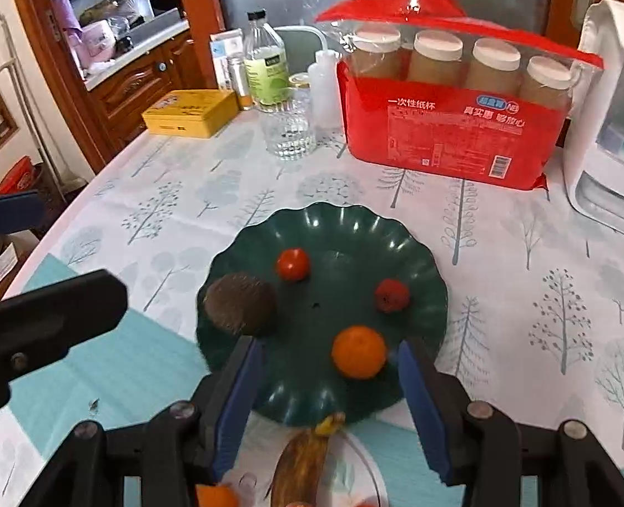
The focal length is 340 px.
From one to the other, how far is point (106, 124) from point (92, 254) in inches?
41.70

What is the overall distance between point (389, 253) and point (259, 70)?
0.39 meters

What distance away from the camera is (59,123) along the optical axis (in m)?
1.07

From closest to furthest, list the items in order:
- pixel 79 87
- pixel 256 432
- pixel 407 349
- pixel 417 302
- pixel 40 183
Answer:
pixel 407 349
pixel 256 432
pixel 417 302
pixel 79 87
pixel 40 183

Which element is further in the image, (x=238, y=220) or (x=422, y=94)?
(x=238, y=220)

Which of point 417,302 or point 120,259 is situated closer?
point 417,302

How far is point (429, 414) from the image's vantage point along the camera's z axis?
3.17 inches

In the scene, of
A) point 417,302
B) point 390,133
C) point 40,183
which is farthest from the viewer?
point 40,183

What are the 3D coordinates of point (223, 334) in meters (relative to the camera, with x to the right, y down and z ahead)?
(-0.085, 0.077, 0.311)

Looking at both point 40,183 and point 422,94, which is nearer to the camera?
point 422,94

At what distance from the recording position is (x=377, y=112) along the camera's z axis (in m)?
0.38

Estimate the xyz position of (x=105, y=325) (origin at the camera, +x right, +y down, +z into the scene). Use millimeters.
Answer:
(-58, 20, 81)

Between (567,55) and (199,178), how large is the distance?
519 mm

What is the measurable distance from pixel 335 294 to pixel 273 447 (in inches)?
6.26

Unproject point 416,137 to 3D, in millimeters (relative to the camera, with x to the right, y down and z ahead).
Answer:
(129, -146, 392)

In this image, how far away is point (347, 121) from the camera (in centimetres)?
42.6

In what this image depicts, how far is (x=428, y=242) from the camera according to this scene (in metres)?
0.37

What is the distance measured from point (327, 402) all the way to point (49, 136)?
5.351 ft

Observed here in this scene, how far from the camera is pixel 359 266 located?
0.35m

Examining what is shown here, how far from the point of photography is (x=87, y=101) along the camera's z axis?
998mm

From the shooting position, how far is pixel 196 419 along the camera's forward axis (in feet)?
0.25

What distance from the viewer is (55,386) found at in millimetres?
302

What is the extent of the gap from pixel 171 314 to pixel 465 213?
366 mm
